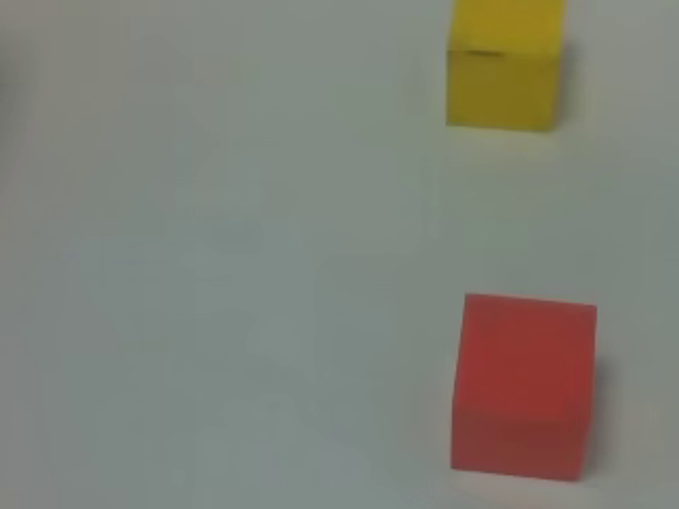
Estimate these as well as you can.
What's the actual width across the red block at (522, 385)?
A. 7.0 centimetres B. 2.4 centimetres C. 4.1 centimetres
C.
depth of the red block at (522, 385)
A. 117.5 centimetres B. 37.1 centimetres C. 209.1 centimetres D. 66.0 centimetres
B.
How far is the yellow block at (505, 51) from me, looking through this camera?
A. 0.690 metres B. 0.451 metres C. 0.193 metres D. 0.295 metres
B.
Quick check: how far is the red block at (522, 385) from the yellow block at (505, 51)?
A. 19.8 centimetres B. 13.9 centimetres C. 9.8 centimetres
B.
